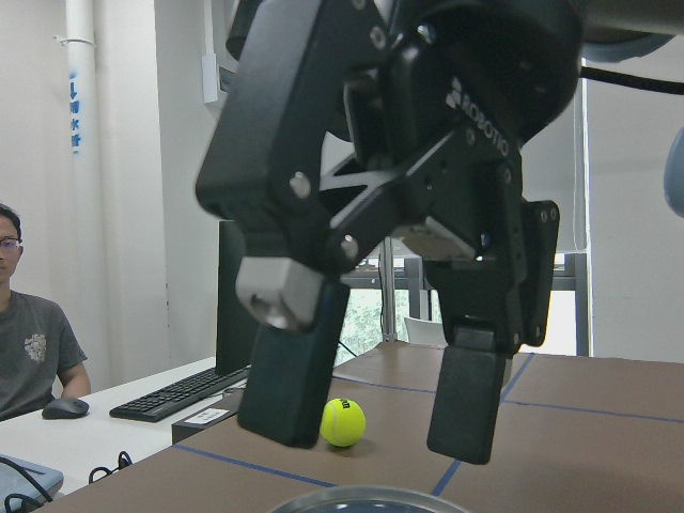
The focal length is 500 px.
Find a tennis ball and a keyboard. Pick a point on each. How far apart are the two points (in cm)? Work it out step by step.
Tennis ball: at (343, 422), depth ≈ 70.8 cm
Keyboard: at (182, 394), depth ≈ 127.9 cm
Offset in the image plane ≈ 43.1 cm
Depth offset = 127.9 - 70.8 = 57.1 cm
Total distance = √(offset in the image plane² + depth offset²) = √(43.1² + 57.1²) = 71.5 cm
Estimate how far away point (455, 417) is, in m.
0.177
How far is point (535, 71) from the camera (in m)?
0.154
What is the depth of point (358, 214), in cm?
12.4
